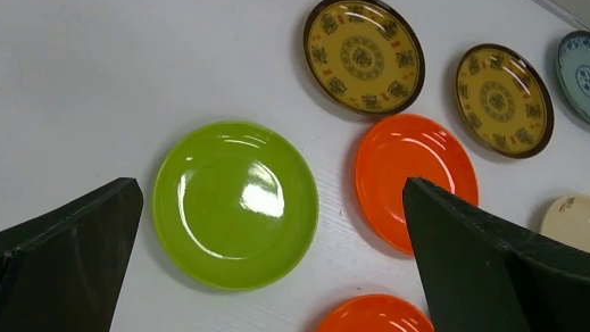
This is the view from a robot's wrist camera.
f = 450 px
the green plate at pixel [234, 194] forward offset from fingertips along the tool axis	0.13 m
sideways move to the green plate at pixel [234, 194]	0.04 m left
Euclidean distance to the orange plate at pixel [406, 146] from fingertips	0.36 m
